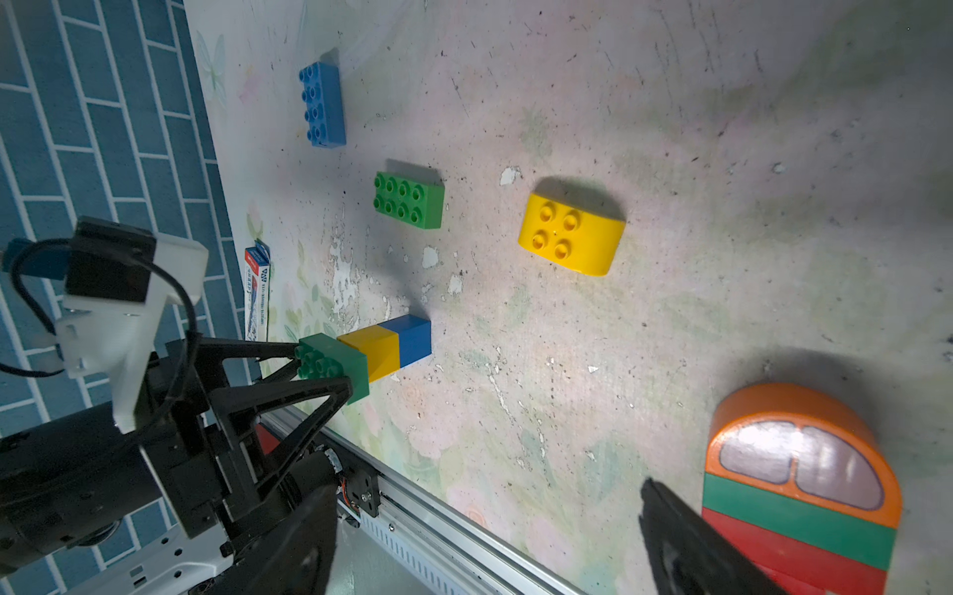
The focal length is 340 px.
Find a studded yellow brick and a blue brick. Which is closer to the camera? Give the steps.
Studded yellow brick: pixel (571, 236), depth ≈ 19.5 cm
Blue brick: pixel (412, 327), depth ≈ 29.9 cm
Comparison: 19.5 < 29.9
Closer: studded yellow brick
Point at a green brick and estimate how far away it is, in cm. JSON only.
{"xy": [408, 201], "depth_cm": 27.2}
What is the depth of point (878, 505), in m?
0.13
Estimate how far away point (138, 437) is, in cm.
15.8
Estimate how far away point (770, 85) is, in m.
0.15
